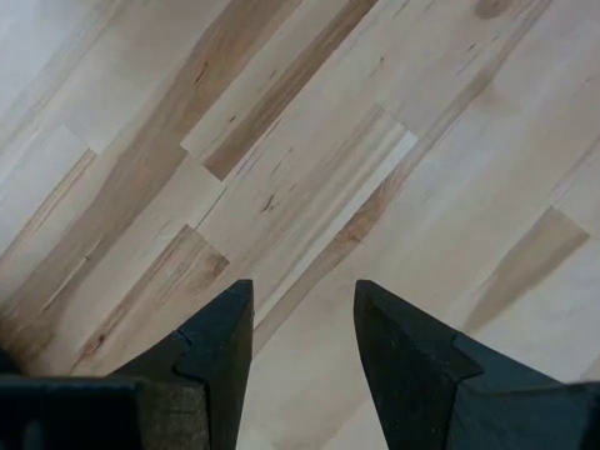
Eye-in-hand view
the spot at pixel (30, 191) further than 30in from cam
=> no
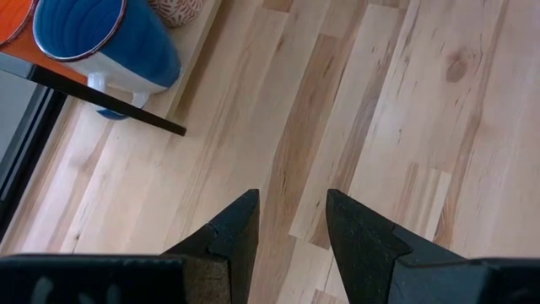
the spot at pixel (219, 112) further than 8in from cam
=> yes
